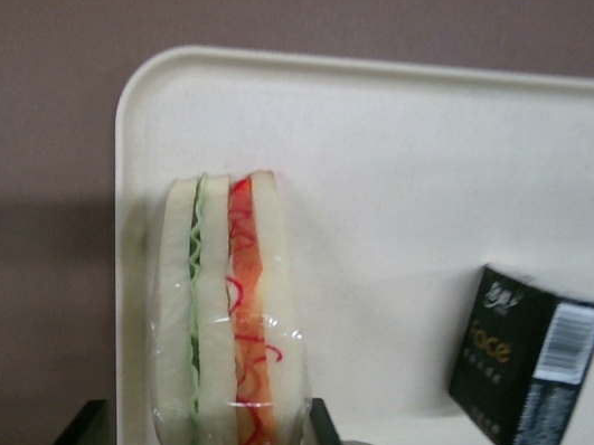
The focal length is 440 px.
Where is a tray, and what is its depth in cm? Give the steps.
Pixel: (423, 174)
Edges: (368, 62), (368, 441)
Size in the image = 441 - 62 = 379 px
True size ~ 19.4 cm
Distance = focal length * true size / size in the image = 440 * 19.4 / 379 = 22.5 cm
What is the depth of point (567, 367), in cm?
17.3
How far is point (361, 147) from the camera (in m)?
0.207
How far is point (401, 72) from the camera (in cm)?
20.0
